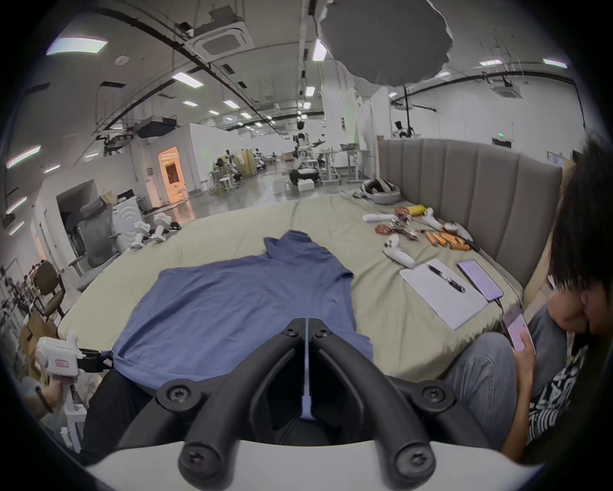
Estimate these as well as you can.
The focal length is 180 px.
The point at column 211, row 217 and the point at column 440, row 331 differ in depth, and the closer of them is the point at column 440, row 331.
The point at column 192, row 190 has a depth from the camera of 605.9 cm.
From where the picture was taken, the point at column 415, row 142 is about 67.8 cm away.
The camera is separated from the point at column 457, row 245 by 46.6 cm.
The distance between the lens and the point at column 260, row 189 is 456.3 cm.
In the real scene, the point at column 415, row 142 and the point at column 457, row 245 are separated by 54.0 cm, point to point.
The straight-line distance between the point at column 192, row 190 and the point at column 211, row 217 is 657.0 cm.
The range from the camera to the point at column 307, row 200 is 112.9 cm.
